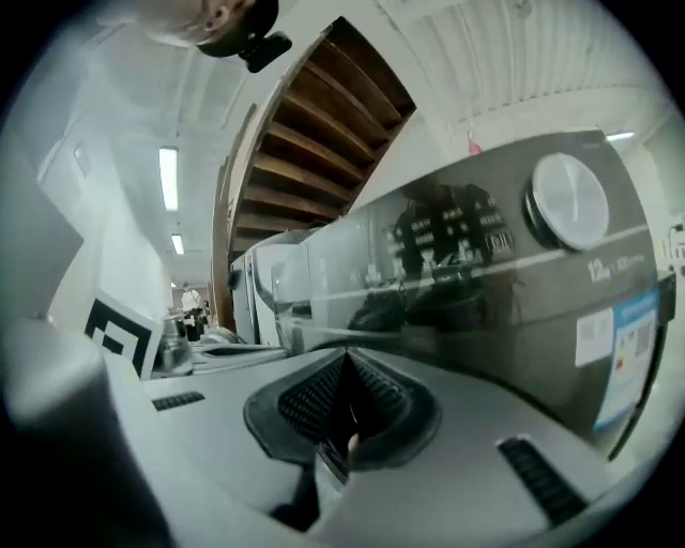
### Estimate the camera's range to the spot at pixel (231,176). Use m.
About 1.255 m from the camera.

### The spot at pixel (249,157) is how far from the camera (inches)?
Around 36.5 in.

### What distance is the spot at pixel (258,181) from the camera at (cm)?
About 118.6 cm from the camera.

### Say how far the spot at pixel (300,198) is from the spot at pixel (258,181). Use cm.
That's roughly 46.2 cm.

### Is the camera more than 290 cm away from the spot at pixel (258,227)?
no

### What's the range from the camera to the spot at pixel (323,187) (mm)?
Around 1525 mm.

